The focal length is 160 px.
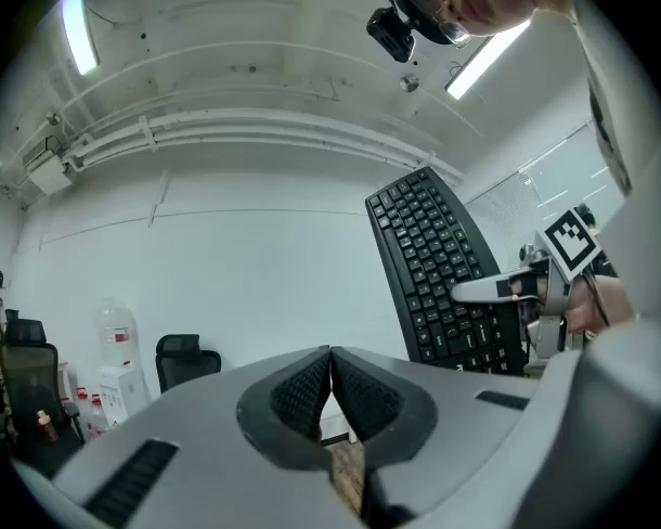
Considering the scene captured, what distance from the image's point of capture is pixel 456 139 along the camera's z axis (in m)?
1.716

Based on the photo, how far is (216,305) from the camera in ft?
3.365

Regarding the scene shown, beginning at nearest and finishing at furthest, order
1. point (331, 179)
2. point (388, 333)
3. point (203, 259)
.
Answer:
point (203, 259), point (388, 333), point (331, 179)

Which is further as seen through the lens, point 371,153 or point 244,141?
point 371,153

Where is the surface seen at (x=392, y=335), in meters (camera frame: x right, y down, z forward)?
(0.565, 0.646, 1.367)

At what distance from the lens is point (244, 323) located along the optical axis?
3.477 feet

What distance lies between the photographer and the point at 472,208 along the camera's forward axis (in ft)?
5.534

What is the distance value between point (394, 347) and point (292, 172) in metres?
1.923

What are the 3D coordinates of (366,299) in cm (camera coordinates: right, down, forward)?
(31.2, 30.4, 137.3)

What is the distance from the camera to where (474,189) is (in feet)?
5.343

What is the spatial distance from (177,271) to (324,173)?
1.603 metres

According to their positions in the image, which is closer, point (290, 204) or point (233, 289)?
point (233, 289)

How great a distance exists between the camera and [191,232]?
106.3 cm

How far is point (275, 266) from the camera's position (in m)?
1.216

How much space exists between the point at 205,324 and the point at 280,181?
1355 millimetres

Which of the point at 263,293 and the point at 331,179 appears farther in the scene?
the point at 331,179

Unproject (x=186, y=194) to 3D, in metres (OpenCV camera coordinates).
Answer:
(-1.278, -0.623, 1.107)

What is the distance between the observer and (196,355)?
81.2 centimetres

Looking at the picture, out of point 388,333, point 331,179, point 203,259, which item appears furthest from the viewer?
point 331,179

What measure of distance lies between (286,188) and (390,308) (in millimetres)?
1461

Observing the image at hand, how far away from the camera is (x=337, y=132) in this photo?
1.202 meters

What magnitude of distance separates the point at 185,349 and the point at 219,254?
2.354 feet

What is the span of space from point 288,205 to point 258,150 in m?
0.781
